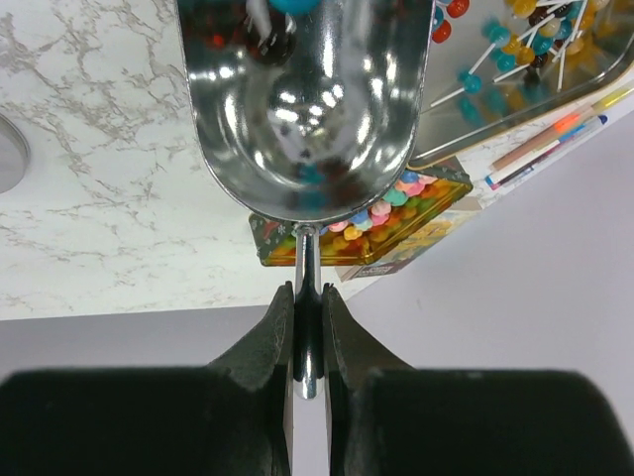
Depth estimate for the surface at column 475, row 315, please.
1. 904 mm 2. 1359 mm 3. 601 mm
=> 3.
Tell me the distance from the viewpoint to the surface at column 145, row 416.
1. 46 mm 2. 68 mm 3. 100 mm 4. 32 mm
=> 4.
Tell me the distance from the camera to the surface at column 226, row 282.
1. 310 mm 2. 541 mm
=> 2.
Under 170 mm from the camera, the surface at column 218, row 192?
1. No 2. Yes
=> 1.
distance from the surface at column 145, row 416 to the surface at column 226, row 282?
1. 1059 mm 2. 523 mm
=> 2.
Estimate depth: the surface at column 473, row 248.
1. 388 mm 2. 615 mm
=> 2.
